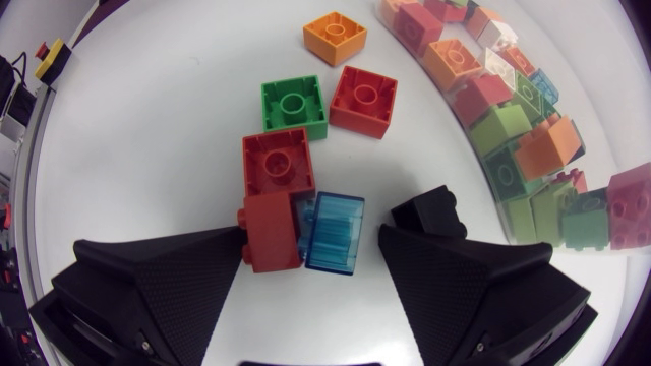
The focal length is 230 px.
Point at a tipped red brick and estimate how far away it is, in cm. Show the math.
Position in the image: (271, 236)
Endpoints: (247, 234), (298, 229)
Size in the image = √((298 - 247)² + (234 - 229)²) = 51 px
Actual size ≈ 2.0 cm
Depth = focal length · actual size / size in the image = 230 · 2.0 / 51 = 9.0 cm
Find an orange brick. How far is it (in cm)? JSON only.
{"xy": [336, 37], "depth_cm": 13.5}
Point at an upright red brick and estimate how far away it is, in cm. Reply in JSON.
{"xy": [277, 162], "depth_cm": 11.2}
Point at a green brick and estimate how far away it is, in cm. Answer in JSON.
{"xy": [295, 107], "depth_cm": 12.6}
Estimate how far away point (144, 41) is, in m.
0.178
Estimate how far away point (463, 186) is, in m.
0.122
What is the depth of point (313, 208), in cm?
9.5
